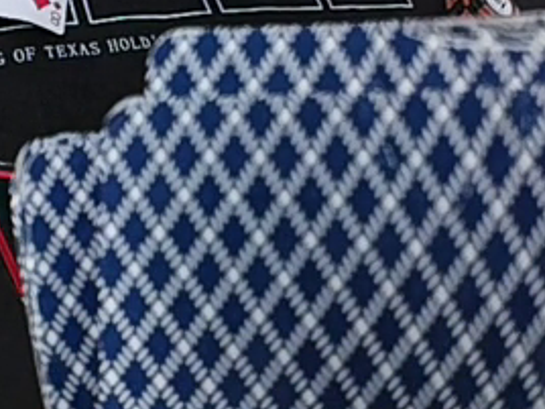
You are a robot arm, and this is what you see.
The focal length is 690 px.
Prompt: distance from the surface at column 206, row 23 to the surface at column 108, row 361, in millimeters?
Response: Just about 332 millimeters.

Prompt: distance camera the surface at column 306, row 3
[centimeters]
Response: Around 41 centimeters.

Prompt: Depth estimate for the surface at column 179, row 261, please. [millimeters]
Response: Around 51 millimeters.

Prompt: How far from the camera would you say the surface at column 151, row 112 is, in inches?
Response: About 2 inches from the camera.

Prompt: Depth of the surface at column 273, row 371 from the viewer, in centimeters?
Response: The camera is 5 centimeters from the surface at column 273, row 371.

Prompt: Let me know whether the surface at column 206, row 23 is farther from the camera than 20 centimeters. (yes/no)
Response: Yes.

